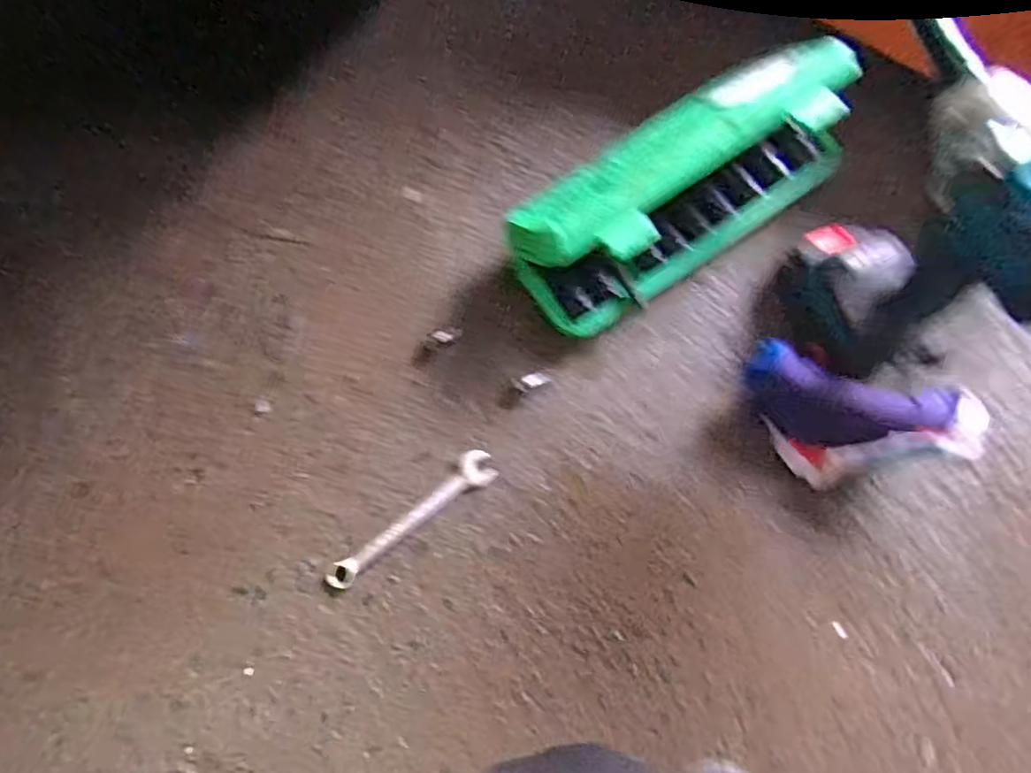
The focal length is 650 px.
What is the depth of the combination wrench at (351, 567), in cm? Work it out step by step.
Edges: (323, 581), (491, 456)
Physical size across the view ~ 16.2 cm
Size in pixels = sqrt((491 - 323)**2 + (581 - 456)**2) = 209 px
Distance from the camera = focal length * physical size / size in pixels = 650 * 16.2 / 209 = 50.4 cm
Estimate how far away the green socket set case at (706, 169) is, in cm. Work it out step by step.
Edges: (523, 288), (861, 65)
Physical size across the view ~ 31.9 cm
Size in pixels = sqrt((861 - 523)**2 + (288 - 65)**2) = 405 px
Distance from the camera = focal length * physical size / size in pixels = 650 * 31.9 / 405 = 51.2 cm
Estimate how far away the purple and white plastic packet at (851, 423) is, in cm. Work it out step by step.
Edges: (743, 378), (985, 445)
Physical size across the view ~ 18.9 cm
Size in pixels = sqrt((985 - 743)**2 + (445 - 378)**2) = 251 px
Distance from the camera = focal length * physical size / size in pixels = 650 * 18.9 / 251 = 48.9 cm
